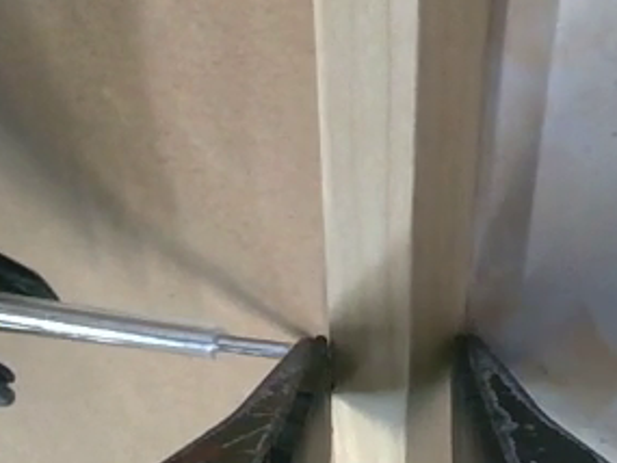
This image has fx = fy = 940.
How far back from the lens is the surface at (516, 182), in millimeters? 122 mm
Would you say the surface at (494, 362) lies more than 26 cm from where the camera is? No
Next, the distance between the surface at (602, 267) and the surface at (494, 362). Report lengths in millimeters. 19 mm
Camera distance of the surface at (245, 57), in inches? 5.6 in
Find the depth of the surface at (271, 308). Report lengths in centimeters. 17.5 cm
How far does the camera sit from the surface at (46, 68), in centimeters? 18.3 cm
